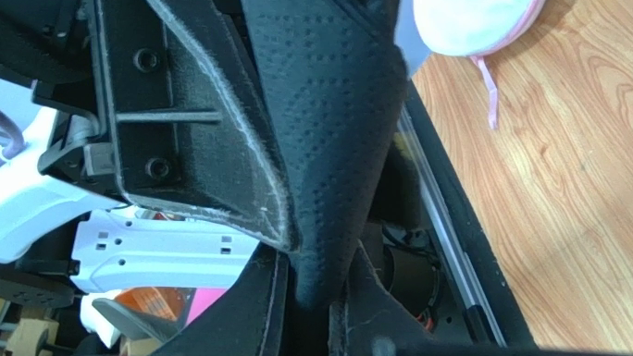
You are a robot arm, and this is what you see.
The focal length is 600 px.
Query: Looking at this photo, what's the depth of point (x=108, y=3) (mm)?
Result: Point (x=108, y=3) sits about 150 millimeters away.
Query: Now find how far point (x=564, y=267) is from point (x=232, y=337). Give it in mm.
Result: About 440 millimeters, straight-line.
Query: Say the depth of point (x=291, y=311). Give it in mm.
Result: 101 millimeters, roughly.
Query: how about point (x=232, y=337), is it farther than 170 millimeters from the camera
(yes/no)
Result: no
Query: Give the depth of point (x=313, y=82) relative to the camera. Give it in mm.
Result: It's roughly 86 millimeters from the lens.
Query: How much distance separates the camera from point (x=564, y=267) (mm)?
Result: Maybe 470 millimeters.
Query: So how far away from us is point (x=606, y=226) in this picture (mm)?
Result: About 449 millimeters from the camera.
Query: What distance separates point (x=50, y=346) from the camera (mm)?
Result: Its depth is about 3780 millimeters.
